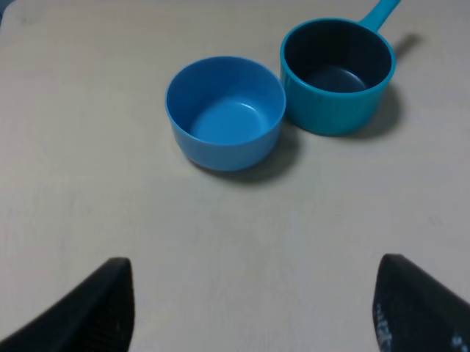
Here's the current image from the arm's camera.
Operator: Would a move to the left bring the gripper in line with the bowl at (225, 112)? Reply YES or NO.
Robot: YES
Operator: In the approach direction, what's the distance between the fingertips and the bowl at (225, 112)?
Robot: about 36 cm
